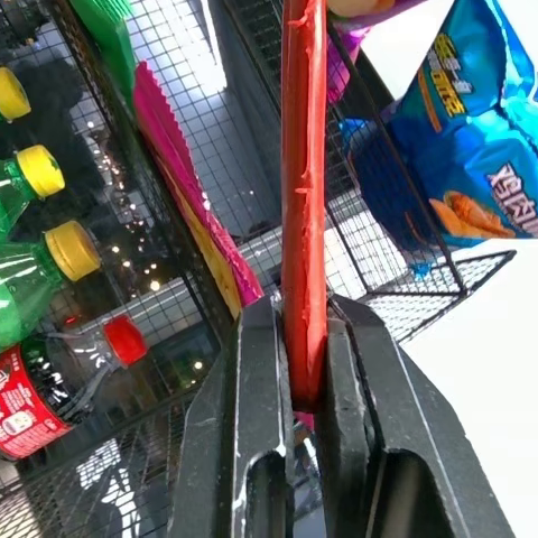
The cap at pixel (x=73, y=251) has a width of 21 millimetres.
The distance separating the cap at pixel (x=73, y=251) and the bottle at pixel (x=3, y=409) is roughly 92 millimetres.
